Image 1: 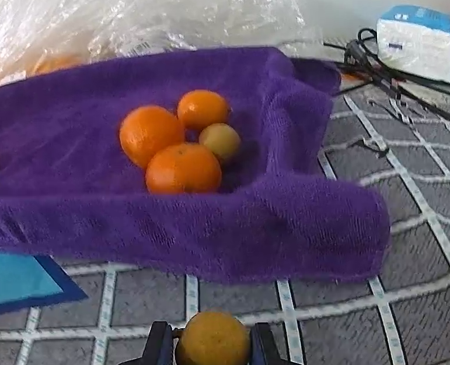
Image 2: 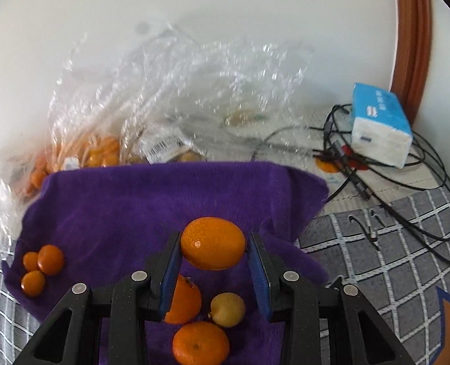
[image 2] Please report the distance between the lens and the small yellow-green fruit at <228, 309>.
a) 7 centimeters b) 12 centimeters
b
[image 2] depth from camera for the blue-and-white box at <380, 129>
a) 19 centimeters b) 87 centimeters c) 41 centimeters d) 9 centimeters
a
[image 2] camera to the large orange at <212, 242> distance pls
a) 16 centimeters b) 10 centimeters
b
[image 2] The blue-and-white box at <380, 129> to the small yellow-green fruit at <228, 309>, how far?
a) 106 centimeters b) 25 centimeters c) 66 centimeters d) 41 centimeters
b
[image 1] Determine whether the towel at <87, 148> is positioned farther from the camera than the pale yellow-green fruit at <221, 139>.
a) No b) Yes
b
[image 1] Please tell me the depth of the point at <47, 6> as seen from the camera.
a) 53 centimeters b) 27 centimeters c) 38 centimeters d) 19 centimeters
c
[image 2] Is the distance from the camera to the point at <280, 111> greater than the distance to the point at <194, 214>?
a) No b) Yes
b
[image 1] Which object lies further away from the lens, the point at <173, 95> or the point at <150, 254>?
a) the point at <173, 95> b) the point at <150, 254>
a
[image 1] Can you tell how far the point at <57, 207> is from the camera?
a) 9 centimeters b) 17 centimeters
b
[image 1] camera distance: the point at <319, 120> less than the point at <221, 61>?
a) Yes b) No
a
